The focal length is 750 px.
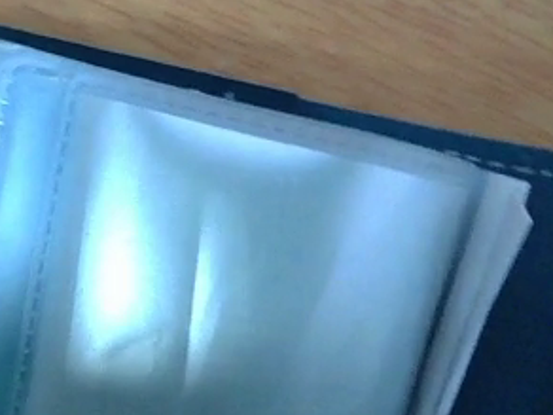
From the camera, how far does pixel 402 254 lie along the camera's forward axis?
83 mm

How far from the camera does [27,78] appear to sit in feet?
0.25

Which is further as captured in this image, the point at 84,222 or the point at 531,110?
the point at 531,110

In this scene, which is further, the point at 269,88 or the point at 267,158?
the point at 269,88

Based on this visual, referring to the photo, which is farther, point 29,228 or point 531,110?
point 531,110

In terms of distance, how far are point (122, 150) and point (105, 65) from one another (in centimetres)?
2.6

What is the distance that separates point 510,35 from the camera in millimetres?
106

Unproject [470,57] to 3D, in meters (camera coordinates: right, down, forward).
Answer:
(0.025, -0.020, 0.105)

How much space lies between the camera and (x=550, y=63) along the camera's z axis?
10.7 cm

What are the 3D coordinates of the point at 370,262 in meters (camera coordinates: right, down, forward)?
(0.010, 0.006, 0.082)

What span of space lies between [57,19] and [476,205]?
57 mm

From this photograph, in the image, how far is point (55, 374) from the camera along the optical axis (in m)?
0.08

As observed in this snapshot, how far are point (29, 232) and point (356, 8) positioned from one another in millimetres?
53

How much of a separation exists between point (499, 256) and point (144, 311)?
1.56 inches

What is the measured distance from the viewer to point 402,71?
104mm

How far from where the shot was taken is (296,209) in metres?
0.08

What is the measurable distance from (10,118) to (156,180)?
0.02 m

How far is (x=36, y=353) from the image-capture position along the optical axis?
77 millimetres

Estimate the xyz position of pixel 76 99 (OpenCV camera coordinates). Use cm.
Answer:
(-2.1, -1.1, 7.6)

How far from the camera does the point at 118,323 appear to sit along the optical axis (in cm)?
7.8
